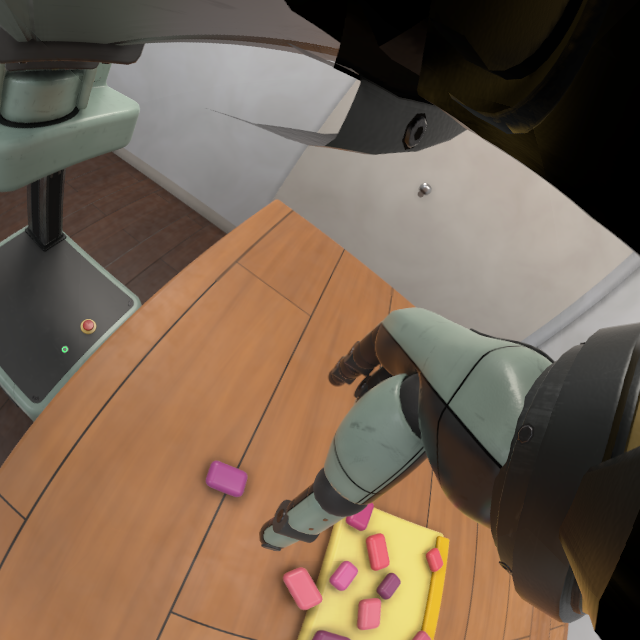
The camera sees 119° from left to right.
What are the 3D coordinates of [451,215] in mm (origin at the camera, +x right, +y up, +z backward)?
(584, 464, -1227)

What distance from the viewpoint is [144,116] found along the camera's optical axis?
1.27m

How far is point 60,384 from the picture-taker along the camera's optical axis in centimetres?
55.0

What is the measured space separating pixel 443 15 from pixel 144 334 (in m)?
0.37

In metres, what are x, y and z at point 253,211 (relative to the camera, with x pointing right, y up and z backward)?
(-0.345, 0.563, -1.502)

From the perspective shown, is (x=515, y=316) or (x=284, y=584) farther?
(x=515, y=316)

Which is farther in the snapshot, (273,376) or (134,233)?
(134,233)

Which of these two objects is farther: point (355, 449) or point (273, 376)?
point (273, 376)

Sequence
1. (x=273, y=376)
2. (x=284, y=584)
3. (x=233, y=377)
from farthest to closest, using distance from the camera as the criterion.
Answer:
(x=273, y=376) → (x=233, y=377) → (x=284, y=584)

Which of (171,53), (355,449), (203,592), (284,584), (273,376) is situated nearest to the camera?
(355,449)

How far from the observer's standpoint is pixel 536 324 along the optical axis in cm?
139.8

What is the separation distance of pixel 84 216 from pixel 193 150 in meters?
0.66

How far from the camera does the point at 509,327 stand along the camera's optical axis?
4.803 feet

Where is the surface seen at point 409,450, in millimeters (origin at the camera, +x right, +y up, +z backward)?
(26, -38, -81)

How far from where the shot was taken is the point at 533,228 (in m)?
1.13

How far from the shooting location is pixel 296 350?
0.44m

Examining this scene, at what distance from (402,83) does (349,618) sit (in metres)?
0.40

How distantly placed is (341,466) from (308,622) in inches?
11.15

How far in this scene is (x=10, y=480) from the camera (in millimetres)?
143

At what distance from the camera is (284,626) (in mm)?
199

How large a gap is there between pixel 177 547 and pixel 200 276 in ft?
1.12

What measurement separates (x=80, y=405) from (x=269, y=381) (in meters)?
0.23

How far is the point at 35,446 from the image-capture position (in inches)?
6.97
